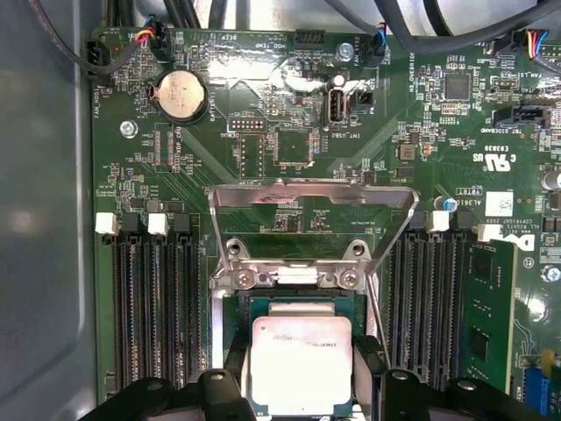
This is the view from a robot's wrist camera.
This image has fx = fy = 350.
**Question:** Find the distance between the cpu at pixel 302,360 and the camera. (Unit: inches) Leave out the unit.
**Answer:** 5.8

**Question:** If I'm looking through this camera, how far away is the spot at pixel 215,301, in inches? Leave out the unit.
**Answer:** 6.2

**Question:** Pick the farther one: the spot at pixel 428,399 or the single socket at pixel 302,299.
**Answer:** single socket at pixel 302,299

**Question:** The spot at pixel 388,330 — depth, in inches? Leave out the unit.
**Answer:** 6.3

**Question:** What's the camera's distance to the spot at pixel 98,277, in inches? Leave out the unit.
**Answer:** 6.1

